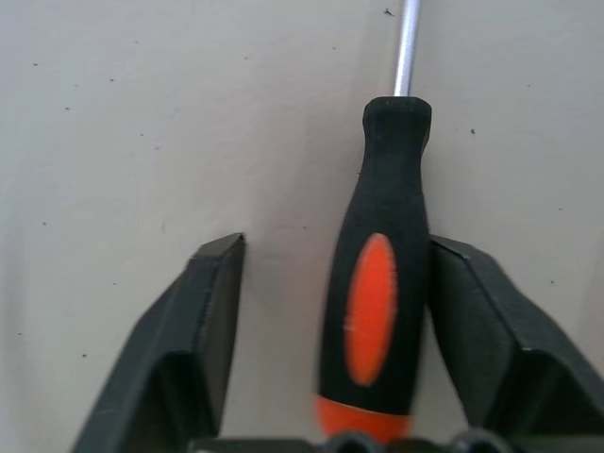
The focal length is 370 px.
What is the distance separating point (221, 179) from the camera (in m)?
0.106

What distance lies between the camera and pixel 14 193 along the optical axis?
0.111m

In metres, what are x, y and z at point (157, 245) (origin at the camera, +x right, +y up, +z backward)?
(-0.040, -0.005, -0.105)

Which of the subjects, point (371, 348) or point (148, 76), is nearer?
point (371, 348)

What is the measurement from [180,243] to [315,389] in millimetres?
53

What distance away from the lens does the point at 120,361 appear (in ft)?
0.206

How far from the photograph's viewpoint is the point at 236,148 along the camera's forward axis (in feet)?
0.353

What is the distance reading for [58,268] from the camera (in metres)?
0.107

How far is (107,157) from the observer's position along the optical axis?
0.111m

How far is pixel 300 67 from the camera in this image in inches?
4.31

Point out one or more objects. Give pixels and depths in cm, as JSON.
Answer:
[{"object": "screwdriver", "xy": [375, 284], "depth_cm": 8.2}]

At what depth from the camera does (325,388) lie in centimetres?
8.6

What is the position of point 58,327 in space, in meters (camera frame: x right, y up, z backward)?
(-0.068, -0.028, -0.104)

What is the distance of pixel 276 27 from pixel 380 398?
0.105 metres

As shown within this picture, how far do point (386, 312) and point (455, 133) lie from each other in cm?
5.7

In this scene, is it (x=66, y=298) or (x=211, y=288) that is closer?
(x=211, y=288)

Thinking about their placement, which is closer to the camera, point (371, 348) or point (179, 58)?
point (371, 348)

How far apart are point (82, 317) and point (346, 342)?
0.244ft
